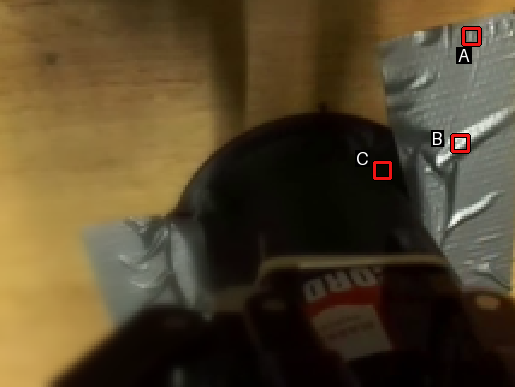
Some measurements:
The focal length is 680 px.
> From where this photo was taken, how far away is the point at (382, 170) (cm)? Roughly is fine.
24 centimeters.
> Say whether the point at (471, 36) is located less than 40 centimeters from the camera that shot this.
Yes.
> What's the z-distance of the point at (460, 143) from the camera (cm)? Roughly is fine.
25 centimeters.
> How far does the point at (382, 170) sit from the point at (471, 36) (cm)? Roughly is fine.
5 centimeters.
